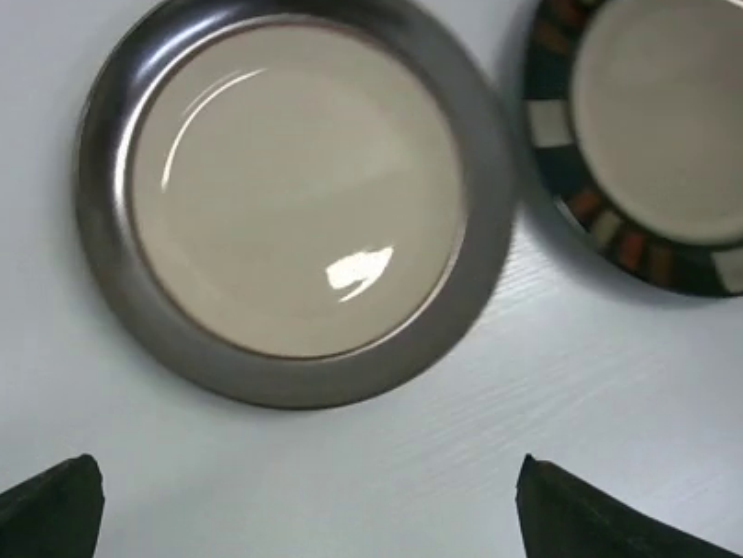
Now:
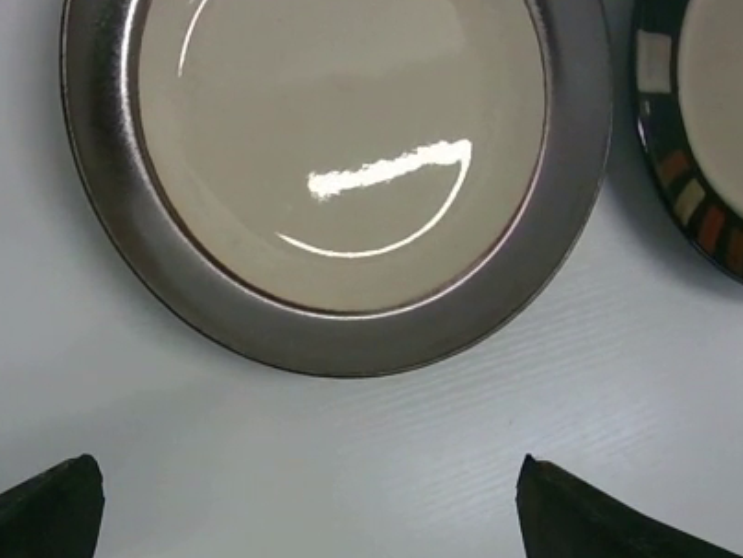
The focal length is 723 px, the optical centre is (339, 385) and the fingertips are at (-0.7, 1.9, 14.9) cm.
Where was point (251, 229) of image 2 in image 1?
[235, 301]
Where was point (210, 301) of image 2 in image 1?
[200, 356]
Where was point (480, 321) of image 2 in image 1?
[431, 349]
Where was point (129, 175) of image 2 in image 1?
[120, 250]
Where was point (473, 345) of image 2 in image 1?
[428, 370]
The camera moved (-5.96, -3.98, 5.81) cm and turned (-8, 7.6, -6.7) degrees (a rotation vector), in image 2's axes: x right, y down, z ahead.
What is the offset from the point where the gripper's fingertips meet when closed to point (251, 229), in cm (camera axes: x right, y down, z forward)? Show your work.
Match in image 1: (235, 301)
Lens distortion: small
With the camera's turn undone = (235, 301) rotated by (8, -7.6, 6.7) degrees = (148, 174)
Disparity in x = 148 − 251 = -103 px
Pixels from centre = 148 − 339 = -191 px
Depth = (focal length × move right − pixels from centre × move ahead) / disparity = (723 × (-5.96) − (-191) × 5.81) / (-103) = (-4309.08 − (-1109.71)) / (-103) = -3199.37 / (-103) = 31.1 cm
Right of the camera = (x − centre x) × depth / focal length = (251 − 339) × 31.1 / 723 = -3.8 cm
Down from the camera = (y − centre y) × depth / focal length = (229 − 385) × 31.1 / 723 = -6.7 cm
Offset = (right, down, depth) − fingertips = (-3.8, -6.7, 31.1) − (-0.7, 1.9, 14.9) = (-3.1, -8.6, 16.2) cm
Would closing now pinch that exact spot? no
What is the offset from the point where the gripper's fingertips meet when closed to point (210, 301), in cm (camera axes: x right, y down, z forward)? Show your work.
Match in image 1: (200, 356)
Lens distortion: small
With the camera's turn undone = (200, 356) rotated by (8, -7.6, 6.7) degrees = (105, 228)
Disparity in x = 105 − 210 = -105 px
Pixels from centre = 105 − 339 = -234 px
Depth = (focal length × move right − pixels from centre × move ahead) / disparity = (723 × (-5.96) − (-234) × 5.81) / (-105) = (-4309.08 − (-1359.54)) / (-105) = -2949.54 / (-105) = 28.1 cm
Right of the camera = (x − centre x) × depth / focal length = (210 − 339) × 28.1 / 723 = -5.0 cm
Down from the camera = (y − centre y) × depth / focal length = (301 − 385) × 28.1 / 723 = -3.3 cm
Offset = (right, down, depth) − fingertips = (-5.0, -3.3, 28.1) − (-0.7, 1.9, 14.9) = (-4.3, -5.2, 13.2) cm
Would closing now pinch that exact spot? no
